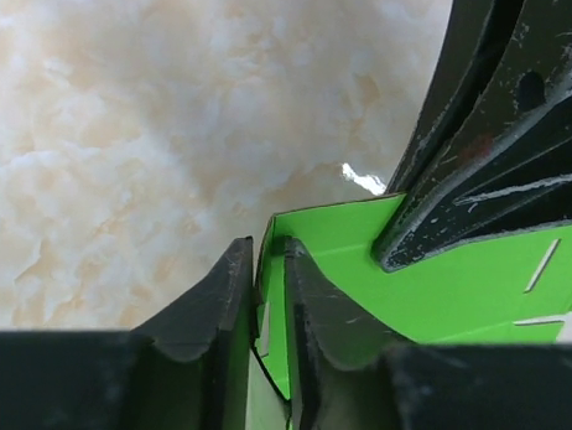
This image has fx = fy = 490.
point (420, 257) further from lens than point (9, 281)
True or false?
False
point (498, 197) further from lens than point (305, 197)
True or false?
False
point (509, 118) further from lens than point (125, 91)
True or false?
False
point (311, 0) further than 0.12 metres from cam
True or false?
True
I want to know how far point (509, 118) is from point (311, 0). Round it.
Around 0.21 metres
